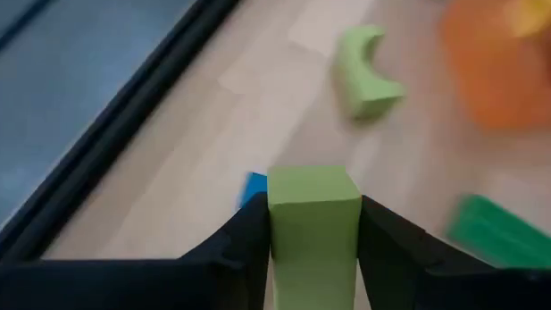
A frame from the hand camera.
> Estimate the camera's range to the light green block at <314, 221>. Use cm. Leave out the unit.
9.3
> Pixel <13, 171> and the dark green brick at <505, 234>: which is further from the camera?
pixel <13, 171>
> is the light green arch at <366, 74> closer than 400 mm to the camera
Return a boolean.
true
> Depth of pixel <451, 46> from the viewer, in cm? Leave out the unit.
23.1
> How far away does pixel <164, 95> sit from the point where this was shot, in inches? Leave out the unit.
8.8
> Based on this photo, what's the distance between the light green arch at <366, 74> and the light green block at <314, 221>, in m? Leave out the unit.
0.138
